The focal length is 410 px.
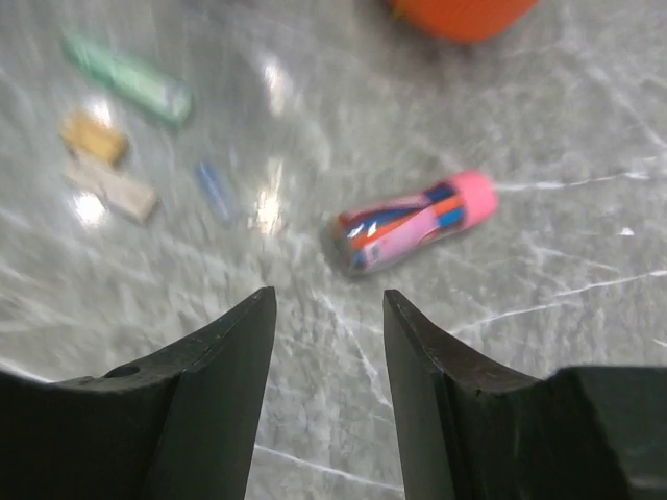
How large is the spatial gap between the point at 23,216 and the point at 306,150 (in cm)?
18.9

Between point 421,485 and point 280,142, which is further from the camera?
point 280,142

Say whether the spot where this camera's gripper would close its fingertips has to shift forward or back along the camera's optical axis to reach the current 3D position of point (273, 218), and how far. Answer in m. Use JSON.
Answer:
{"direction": "forward", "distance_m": 0.148}

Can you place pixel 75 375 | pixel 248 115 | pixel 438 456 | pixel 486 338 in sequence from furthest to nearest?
1. pixel 486 338
2. pixel 248 115
3. pixel 75 375
4. pixel 438 456

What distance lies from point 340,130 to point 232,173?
89mm

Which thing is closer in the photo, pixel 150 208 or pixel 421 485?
pixel 421 485

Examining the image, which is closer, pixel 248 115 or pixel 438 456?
pixel 438 456

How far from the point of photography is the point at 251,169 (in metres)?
0.296

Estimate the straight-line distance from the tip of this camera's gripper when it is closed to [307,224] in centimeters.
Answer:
16.0

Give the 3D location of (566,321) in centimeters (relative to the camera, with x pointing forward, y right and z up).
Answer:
(36.6, 20.2, -6.6)

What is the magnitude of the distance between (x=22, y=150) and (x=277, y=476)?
27.2cm

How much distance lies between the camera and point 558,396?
0.116 ft

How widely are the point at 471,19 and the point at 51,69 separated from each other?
0.959 feet

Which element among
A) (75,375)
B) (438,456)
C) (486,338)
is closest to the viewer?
(438,456)

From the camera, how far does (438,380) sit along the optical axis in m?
0.070

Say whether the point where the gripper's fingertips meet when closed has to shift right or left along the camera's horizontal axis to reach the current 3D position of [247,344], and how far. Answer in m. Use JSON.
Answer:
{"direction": "left", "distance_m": 0.020}

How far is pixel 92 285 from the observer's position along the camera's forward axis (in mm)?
260

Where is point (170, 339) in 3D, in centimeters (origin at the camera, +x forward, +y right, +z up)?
(27.1, -11.4, -6.1)

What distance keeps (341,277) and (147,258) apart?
0.443ft

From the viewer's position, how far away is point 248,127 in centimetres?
29.7

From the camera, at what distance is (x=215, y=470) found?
0.084 metres

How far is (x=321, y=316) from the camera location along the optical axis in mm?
302

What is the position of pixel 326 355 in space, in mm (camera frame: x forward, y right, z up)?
(301, -11, -79)

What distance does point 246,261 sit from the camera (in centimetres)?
28.9

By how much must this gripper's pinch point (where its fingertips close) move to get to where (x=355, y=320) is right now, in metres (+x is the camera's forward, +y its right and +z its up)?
(0.160, 0.016, -0.036)

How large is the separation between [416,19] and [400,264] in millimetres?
192

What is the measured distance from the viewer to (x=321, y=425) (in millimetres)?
295
